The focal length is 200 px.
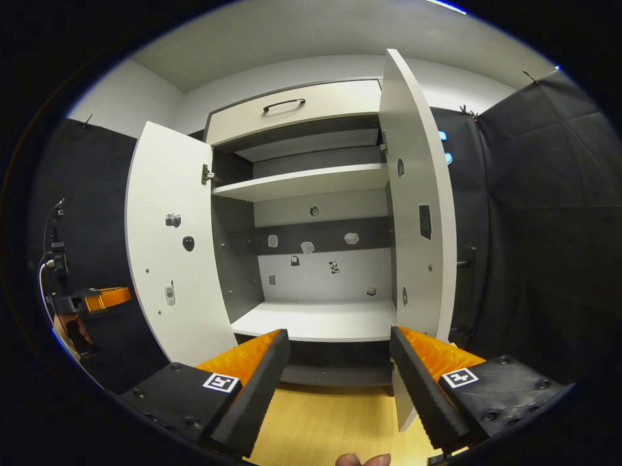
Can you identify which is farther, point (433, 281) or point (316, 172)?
point (316, 172)

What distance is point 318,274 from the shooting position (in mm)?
531

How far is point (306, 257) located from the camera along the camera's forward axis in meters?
0.535

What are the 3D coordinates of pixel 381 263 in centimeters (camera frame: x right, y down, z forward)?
(18.4, 9.0, 48.5)

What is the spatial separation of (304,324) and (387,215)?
0.361 metres

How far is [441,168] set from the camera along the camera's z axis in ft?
0.324

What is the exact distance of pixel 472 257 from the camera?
0.415 metres

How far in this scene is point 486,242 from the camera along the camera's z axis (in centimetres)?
40.3

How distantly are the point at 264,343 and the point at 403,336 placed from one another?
0.094 metres

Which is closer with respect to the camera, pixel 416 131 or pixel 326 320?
pixel 416 131

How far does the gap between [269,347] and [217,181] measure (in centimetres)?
42.6

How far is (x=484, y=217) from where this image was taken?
403mm

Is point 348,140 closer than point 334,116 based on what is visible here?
No

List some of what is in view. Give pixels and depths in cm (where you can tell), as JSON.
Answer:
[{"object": "dark curved handle", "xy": [285, 103]}, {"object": "square black-and-white coded marker", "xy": [221, 382]}, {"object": "white double-door shoe cabinet", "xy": [321, 278], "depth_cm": 53.0}, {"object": "light wooden floor", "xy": [321, 427]}]

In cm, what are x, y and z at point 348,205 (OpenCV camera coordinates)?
(9.6, -8.2, 49.9)

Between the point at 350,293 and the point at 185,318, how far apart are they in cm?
42.9

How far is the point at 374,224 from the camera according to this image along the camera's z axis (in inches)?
19.06

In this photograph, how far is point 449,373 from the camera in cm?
4.7
